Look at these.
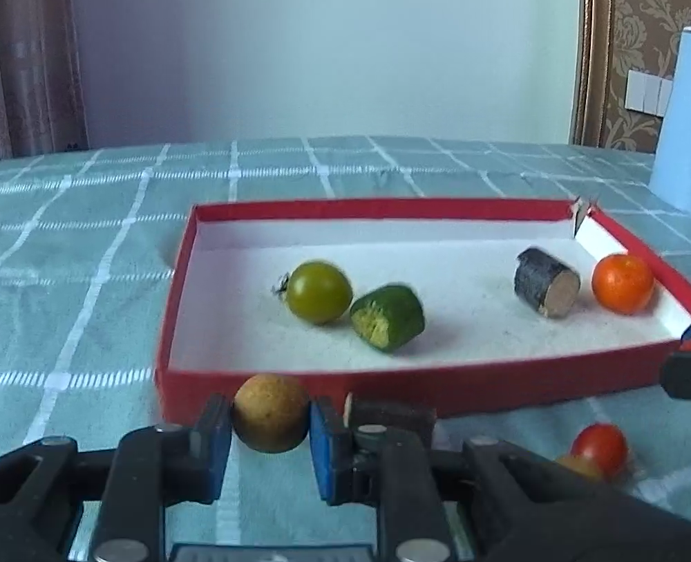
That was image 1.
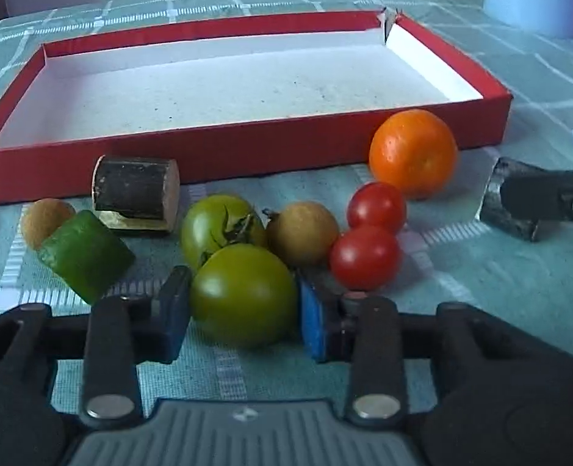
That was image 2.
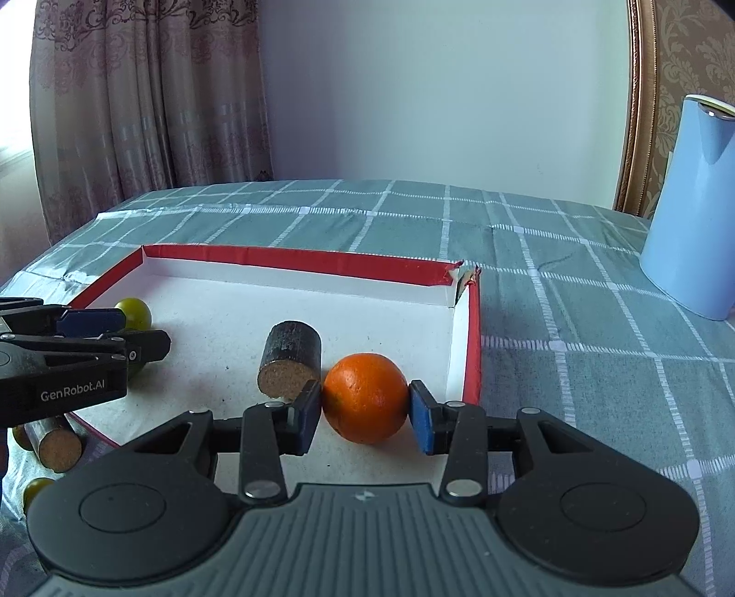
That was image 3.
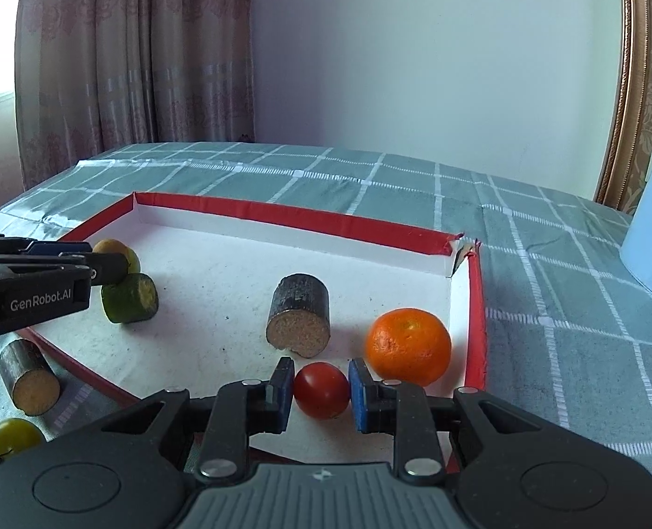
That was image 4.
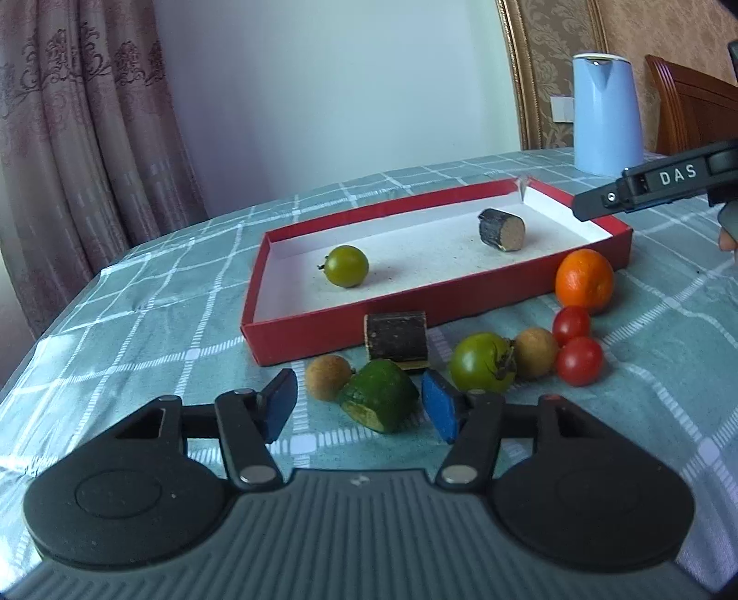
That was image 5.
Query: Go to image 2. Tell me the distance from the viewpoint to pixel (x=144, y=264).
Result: 7.4 inches
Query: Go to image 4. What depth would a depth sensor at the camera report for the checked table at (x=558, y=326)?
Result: 8.5 inches
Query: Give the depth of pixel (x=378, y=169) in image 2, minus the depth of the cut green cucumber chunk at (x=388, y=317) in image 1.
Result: -1.3 inches
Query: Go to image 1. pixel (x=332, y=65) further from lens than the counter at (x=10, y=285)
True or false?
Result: true
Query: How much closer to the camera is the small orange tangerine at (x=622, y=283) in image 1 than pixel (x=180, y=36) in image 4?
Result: 21.3 inches
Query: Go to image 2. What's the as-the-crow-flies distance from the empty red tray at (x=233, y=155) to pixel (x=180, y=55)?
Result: 7.3 inches
